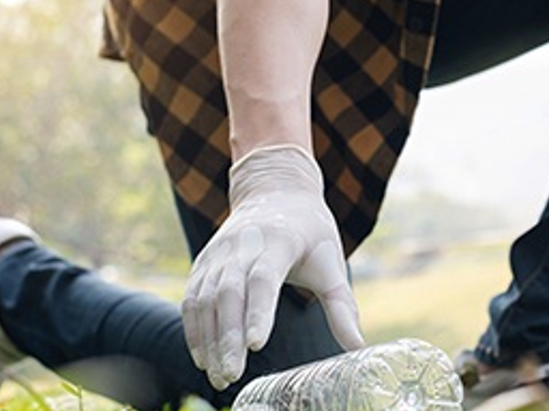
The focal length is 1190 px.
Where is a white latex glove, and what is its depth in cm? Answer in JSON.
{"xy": [266, 262], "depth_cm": 84.1}
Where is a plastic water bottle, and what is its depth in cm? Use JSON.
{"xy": [354, 394], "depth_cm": 76.7}
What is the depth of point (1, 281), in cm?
124.5
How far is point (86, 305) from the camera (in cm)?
117.6
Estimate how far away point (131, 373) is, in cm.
113.8
